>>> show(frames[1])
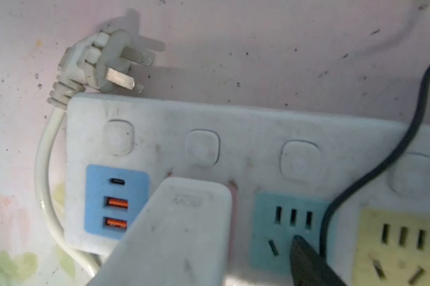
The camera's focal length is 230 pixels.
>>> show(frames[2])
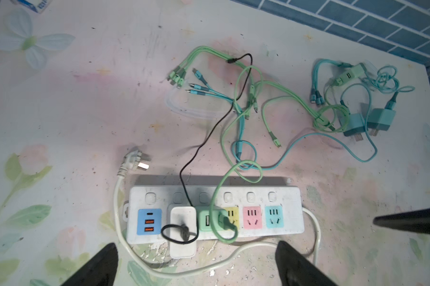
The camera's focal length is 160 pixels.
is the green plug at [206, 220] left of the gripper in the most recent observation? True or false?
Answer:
false
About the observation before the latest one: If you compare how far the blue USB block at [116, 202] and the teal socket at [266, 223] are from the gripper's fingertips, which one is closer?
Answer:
teal socket
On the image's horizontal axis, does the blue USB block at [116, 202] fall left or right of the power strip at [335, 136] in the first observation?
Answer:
left
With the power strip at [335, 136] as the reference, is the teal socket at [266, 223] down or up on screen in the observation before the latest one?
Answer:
down
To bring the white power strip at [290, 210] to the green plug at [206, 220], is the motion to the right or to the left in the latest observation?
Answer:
left
